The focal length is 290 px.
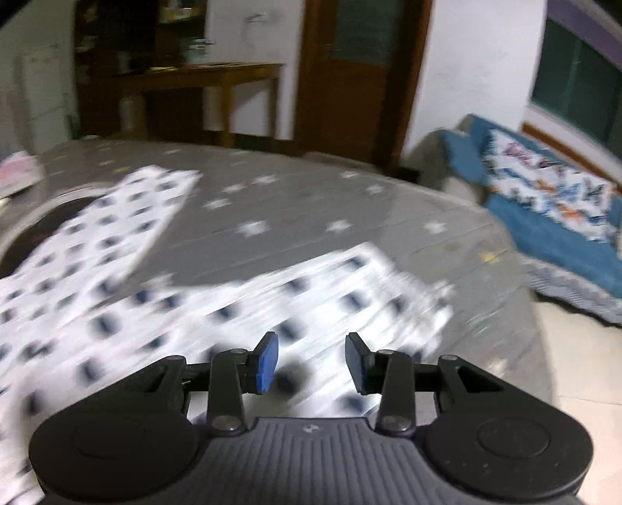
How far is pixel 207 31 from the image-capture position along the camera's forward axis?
1632 mm

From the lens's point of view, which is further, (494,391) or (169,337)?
(169,337)

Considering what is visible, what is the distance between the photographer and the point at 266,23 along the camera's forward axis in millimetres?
1524

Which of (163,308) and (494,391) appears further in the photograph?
(163,308)

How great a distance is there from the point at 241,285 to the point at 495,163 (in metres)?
1.811

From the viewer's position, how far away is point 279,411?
161 millimetres

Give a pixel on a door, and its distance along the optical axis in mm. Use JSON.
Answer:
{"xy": [361, 70], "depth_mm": 1774}

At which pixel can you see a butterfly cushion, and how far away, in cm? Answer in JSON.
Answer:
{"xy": [552, 194], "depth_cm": 134.2}

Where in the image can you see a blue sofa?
(559, 233)

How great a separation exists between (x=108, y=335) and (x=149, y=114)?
9.950ft

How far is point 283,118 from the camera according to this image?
201.6 cm

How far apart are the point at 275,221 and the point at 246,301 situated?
0.393 feet

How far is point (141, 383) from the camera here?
0.218 feet

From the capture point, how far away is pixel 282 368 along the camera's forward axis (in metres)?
0.185

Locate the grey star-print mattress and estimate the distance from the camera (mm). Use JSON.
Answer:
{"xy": [295, 202], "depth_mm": 350}

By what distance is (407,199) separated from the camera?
0.393 meters

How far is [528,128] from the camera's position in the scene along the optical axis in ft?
5.129

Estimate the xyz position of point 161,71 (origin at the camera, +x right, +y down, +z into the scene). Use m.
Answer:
(-0.881, -1.173, 1.244)

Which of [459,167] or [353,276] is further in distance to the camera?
[459,167]

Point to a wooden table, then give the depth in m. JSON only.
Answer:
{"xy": [217, 78], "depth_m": 1.208}

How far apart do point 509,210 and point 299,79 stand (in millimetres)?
1644

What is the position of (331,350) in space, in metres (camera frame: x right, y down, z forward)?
(0.015, 0.058, 0.200)
